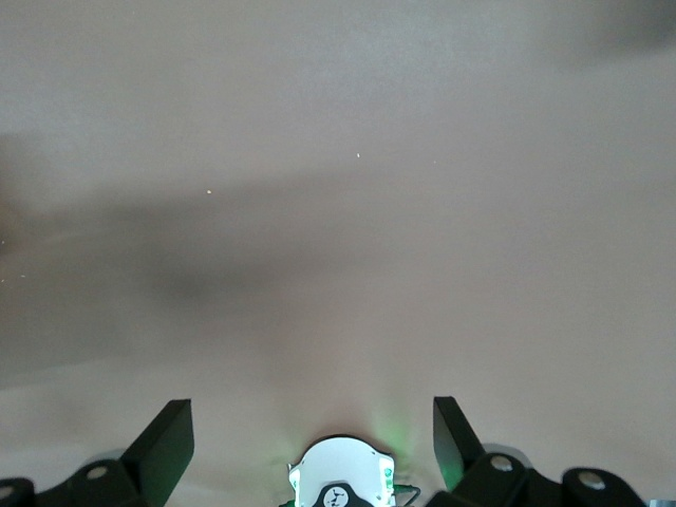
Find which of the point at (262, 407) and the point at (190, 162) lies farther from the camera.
point at (262, 407)
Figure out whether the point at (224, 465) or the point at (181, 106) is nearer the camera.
point at (181, 106)
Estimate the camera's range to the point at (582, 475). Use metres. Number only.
0.097
